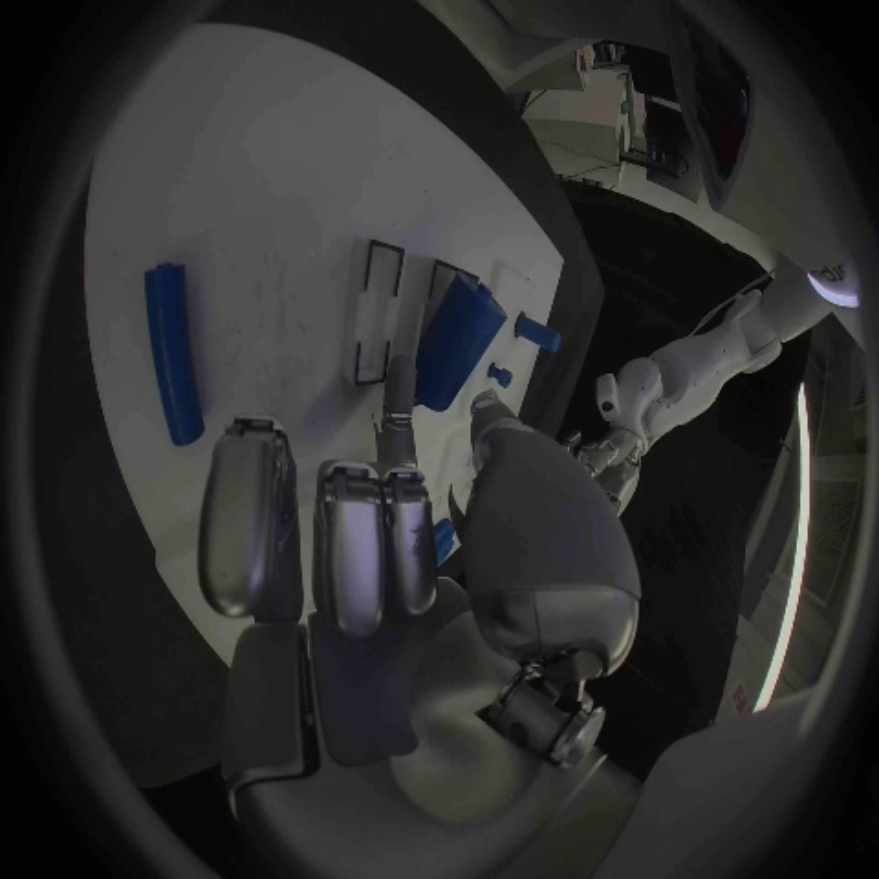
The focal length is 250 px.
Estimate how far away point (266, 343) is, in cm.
8.9
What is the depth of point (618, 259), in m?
0.90
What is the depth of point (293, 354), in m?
0.10
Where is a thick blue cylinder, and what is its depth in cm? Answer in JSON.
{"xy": [467, 319], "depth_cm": 11.6}
